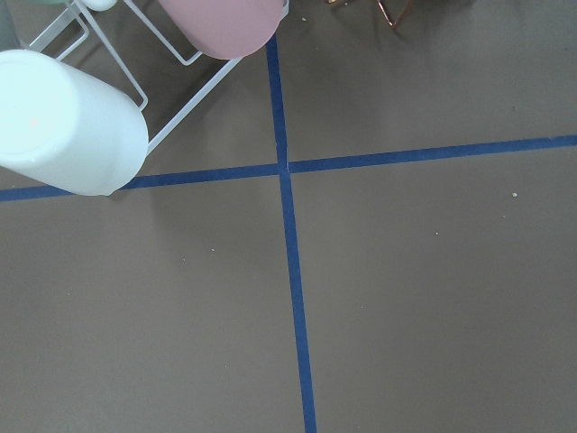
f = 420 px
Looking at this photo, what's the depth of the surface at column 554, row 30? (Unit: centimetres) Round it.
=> 37 centimetres
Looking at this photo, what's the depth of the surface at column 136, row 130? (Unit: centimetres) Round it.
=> 26 centimetres
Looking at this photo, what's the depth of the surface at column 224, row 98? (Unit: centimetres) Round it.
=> 36 centimetres
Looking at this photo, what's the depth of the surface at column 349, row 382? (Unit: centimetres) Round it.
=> 36 centimetres
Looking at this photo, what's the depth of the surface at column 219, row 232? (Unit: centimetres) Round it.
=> 36 centimetres
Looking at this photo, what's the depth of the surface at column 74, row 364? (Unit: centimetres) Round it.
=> 35 centimetres
